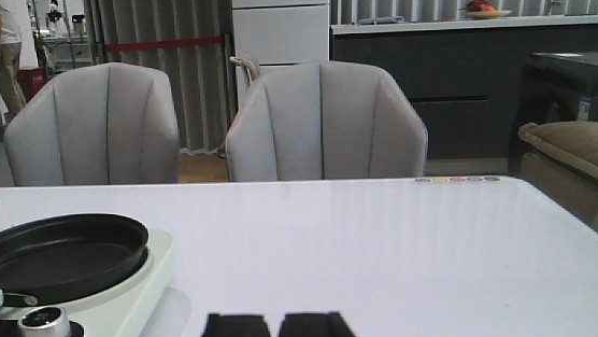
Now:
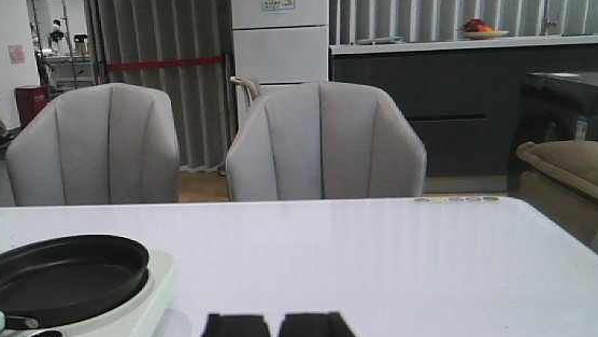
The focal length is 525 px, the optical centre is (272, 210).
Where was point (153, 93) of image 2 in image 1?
[152, 72]
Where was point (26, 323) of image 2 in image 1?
[25, 300]
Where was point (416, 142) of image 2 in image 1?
[418, 123]
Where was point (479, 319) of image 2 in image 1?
[478, 297]
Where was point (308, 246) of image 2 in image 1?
[307, 225]
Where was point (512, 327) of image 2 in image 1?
[512, 306]
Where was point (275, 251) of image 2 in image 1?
[275, 231]
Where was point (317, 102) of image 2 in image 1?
[318, 82]
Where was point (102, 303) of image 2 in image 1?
[101, 280]
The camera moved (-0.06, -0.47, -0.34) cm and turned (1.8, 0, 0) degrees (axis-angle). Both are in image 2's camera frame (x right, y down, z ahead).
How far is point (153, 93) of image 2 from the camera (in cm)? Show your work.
Same point in image 1: (152, 72)
Lens distortion: small
With the camera's turn undone = (152, 72) rotated by (-1.8, 0, 0) degrees = (153, 89)
Disparity in y = 89 - 93 = -4 px, too small to triangulate
Depth by eye ≈ 131.1 cm
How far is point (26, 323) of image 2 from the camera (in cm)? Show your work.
Same point in image 1: (25, 300)
Lens distortion: small
With the camera's turn undone = (25, 300) rotated by (-1.8, 0, 0) degrees = (24, 317)
Disparity in y = 317 - 323 = -6 px, too small to triangulate
Depth by eye ≈ 41.7 cm
